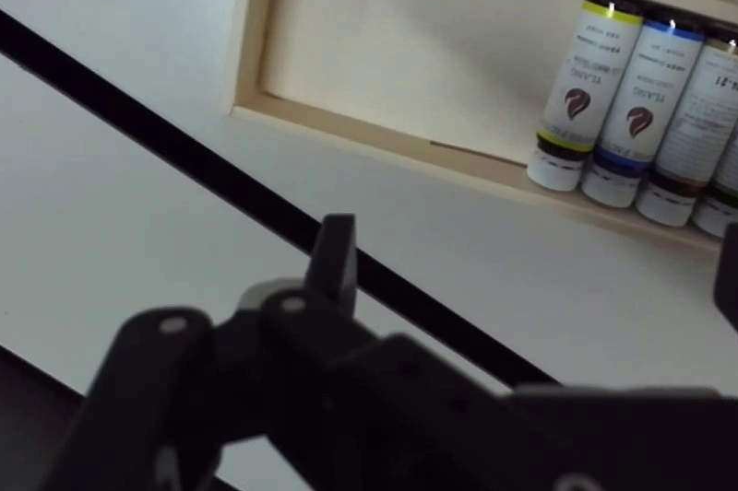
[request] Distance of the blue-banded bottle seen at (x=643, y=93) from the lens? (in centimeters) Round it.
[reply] Maybe 26 centimeters.
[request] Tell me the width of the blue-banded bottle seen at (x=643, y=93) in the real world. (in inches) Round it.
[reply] Probably around 1 inch.
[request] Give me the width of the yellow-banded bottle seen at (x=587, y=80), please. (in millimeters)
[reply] 23 millimeters
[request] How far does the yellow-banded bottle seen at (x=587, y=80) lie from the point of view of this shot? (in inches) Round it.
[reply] Close to 10 inches.
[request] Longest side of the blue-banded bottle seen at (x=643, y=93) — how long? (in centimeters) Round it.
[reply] 8 centimeters.
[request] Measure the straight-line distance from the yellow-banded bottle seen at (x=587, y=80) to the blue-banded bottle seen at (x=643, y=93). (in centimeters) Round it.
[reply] I get 2 centimeters.
